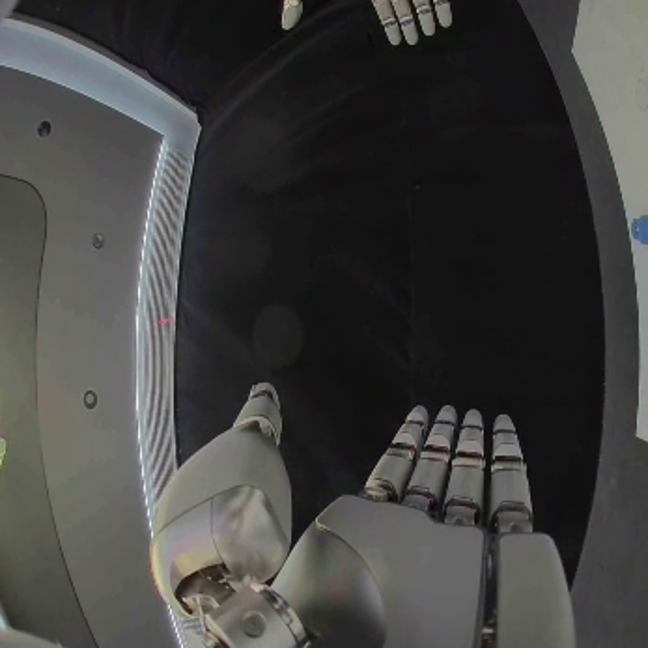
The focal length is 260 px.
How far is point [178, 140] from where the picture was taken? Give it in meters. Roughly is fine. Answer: The depth is 1.30 m.
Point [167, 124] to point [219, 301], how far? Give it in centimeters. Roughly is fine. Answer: My estimate is 107 cm.
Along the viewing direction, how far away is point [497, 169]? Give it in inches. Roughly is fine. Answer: About 19 in.
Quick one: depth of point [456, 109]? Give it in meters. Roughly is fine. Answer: 0.54 m or so.
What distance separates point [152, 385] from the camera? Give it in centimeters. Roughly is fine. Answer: I'd estimate 115 cm.
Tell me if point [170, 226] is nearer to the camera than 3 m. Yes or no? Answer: yes
